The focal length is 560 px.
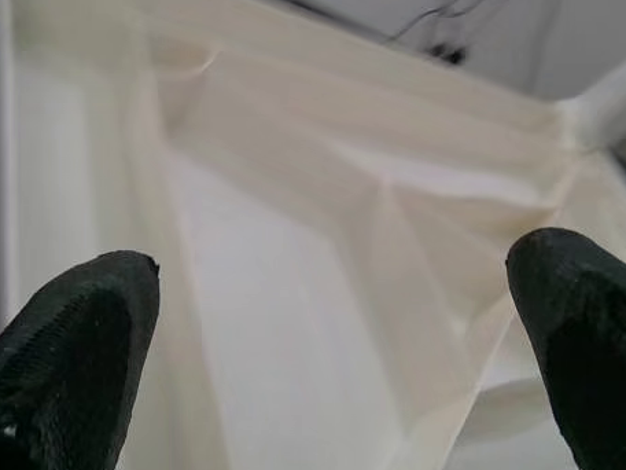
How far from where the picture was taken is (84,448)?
0.074 metres

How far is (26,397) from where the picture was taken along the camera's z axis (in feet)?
0.203

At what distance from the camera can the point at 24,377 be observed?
2.51 inches

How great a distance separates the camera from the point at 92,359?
75 millimetres

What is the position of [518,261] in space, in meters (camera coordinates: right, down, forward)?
(0.035, 0.004, 0.098)

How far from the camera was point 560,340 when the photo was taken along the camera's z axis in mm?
86

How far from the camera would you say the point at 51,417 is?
0.212 ft

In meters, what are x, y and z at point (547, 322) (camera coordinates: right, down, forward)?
(0.036, 0.013, 0.088)

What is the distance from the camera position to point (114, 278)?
86 mm

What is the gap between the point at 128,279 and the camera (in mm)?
88

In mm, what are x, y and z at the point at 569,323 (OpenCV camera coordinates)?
(37, 13, 83)

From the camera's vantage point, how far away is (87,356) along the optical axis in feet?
0.242
